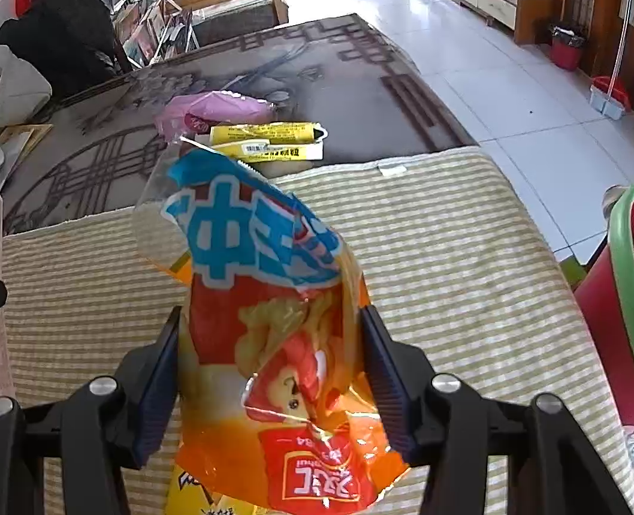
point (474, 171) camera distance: 13.4 inches
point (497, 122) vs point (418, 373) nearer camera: Point (418, 373)
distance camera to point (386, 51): 19.9 inches
